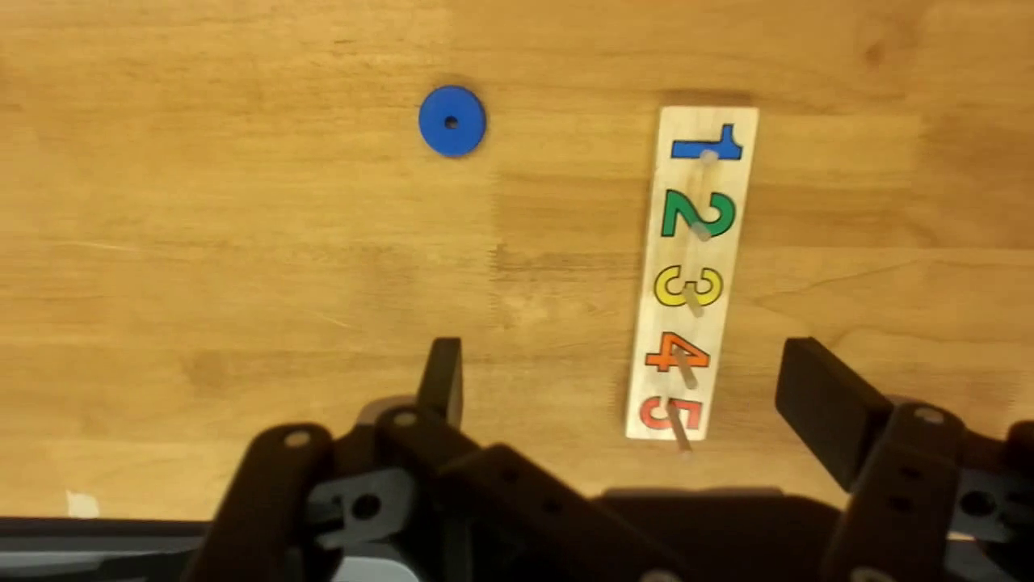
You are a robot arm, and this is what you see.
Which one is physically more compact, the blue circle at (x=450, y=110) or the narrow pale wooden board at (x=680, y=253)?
the blue circle

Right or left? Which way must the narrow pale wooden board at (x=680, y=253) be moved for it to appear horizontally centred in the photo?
left

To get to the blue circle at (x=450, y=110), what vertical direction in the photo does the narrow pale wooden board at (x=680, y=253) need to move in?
up

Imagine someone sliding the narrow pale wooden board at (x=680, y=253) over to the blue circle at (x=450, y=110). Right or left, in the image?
left

